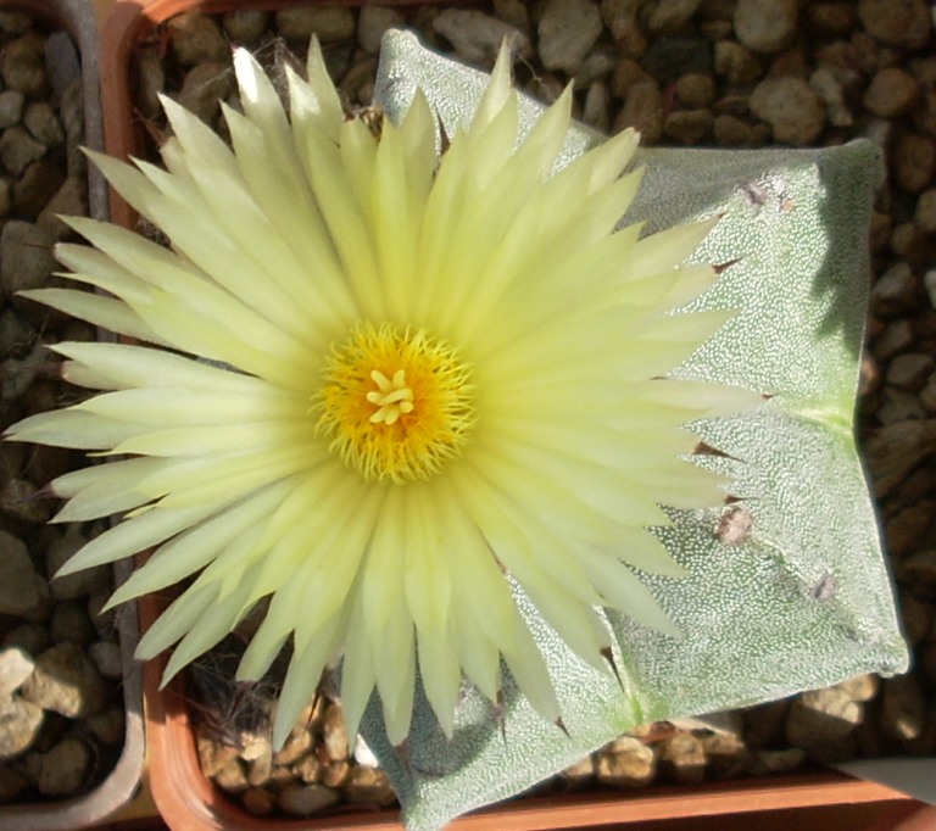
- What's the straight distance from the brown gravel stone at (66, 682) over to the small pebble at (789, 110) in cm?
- 8.7 centimeters
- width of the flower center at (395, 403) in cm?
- 1.2 centimeters
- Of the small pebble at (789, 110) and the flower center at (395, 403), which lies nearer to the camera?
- The flower center
